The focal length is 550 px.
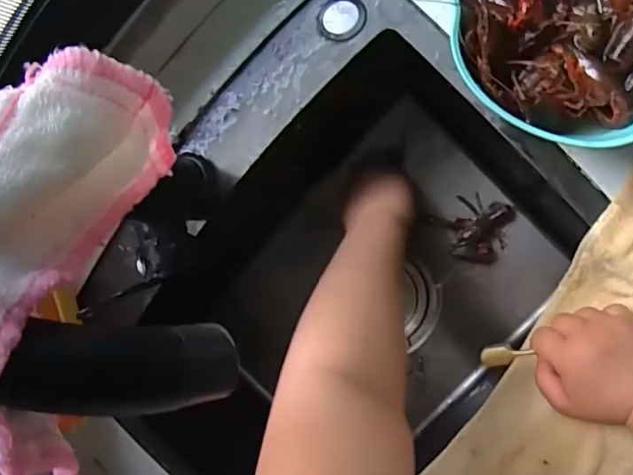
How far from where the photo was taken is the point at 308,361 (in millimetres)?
340

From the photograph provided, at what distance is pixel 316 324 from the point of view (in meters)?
0.371

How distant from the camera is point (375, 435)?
30.2cm

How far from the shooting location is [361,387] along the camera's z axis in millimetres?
323

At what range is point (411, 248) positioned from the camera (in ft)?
2.038

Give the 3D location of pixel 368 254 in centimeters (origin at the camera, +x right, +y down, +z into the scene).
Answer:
(4.1, 1.3, 42.7)

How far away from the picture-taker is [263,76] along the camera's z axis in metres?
0.445

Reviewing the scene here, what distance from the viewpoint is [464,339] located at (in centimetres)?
71.1

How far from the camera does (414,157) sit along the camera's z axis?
628mm

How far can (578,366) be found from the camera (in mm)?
345

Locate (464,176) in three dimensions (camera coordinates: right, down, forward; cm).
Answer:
(16.2, -6.9, 59.7)
